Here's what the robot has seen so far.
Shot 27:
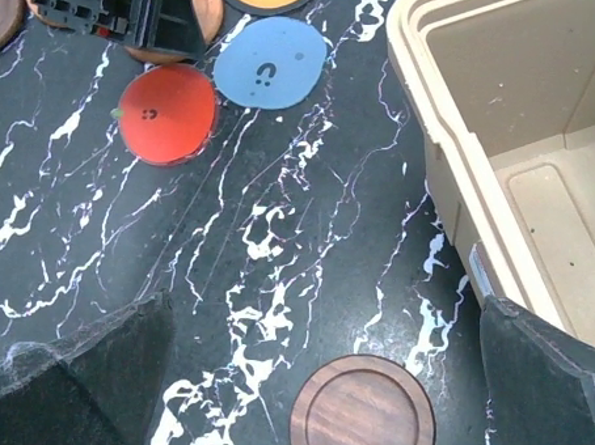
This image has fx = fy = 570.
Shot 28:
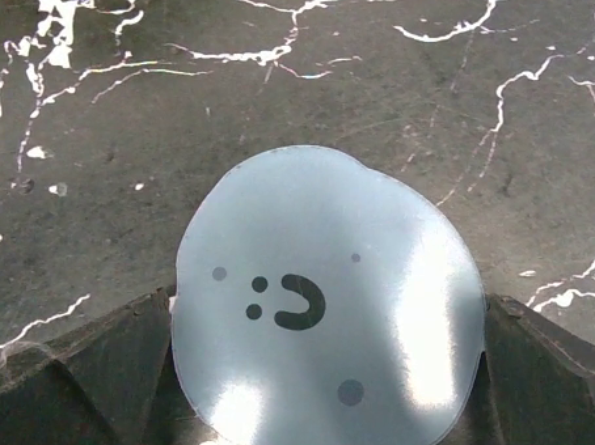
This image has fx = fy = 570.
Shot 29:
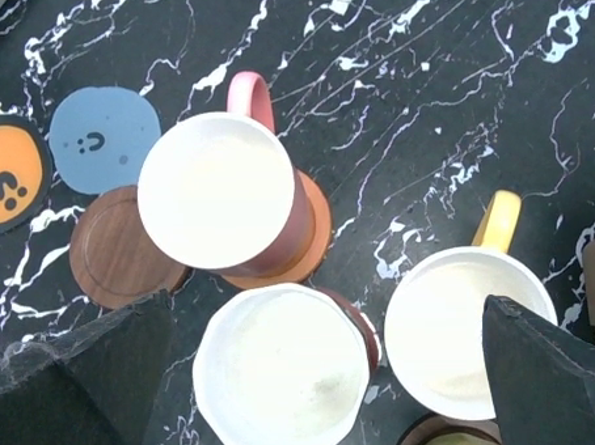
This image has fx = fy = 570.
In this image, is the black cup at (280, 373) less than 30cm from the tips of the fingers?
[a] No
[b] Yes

[b]

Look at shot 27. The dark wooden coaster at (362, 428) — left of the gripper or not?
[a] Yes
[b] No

[b]

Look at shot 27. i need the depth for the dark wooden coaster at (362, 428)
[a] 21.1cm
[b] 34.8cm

[b]

